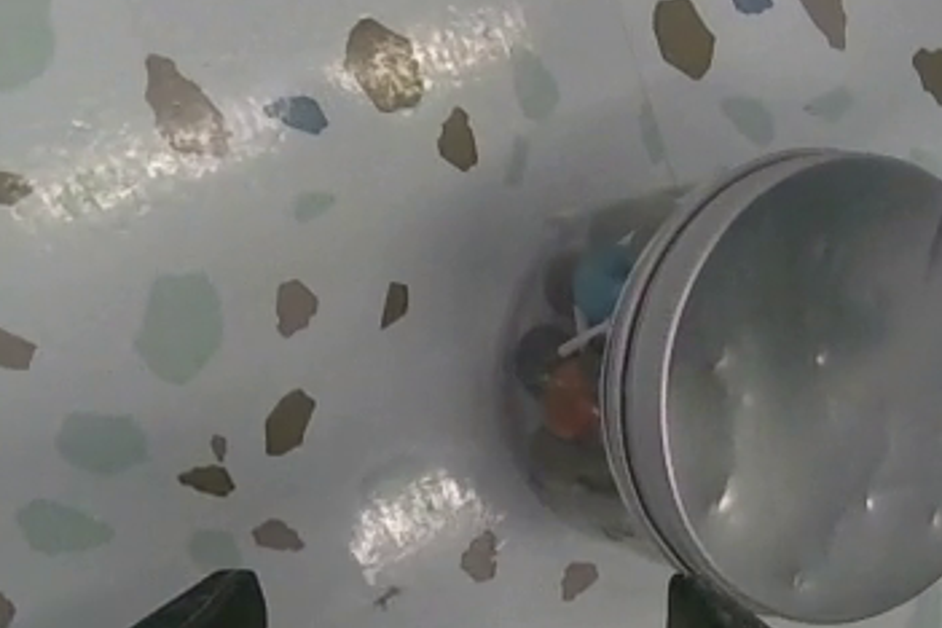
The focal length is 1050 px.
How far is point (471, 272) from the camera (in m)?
0.22
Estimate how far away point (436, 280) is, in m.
0.22
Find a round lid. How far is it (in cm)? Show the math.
Location: (819, 374)
Edge pixels: (821, 154), (821, 621)
Size in the image = 621 - 154 = 467 px
Actual size ~ 7.9 cm
Depth = focal length * actual size / size in the image = 1050 * 7.9 / 467 = 17.8 cm
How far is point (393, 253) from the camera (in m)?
0.21
